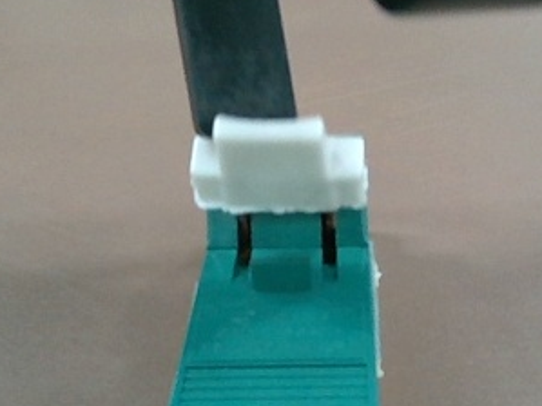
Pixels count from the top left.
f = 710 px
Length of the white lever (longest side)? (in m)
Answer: About 0.04 metres
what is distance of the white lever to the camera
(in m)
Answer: About 0.17 metres
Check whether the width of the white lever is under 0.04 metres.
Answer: Yes
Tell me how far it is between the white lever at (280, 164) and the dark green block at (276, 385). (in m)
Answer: About 0.05 metres
